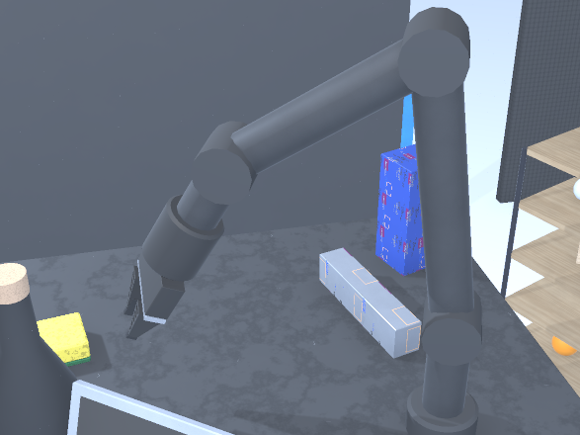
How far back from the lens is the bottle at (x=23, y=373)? ~64.5 centimetres
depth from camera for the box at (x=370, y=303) ~102.7 centimetres
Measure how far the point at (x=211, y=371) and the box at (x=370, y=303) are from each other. ~20.8 centimetres
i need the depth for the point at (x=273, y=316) ~107.5 centimetres
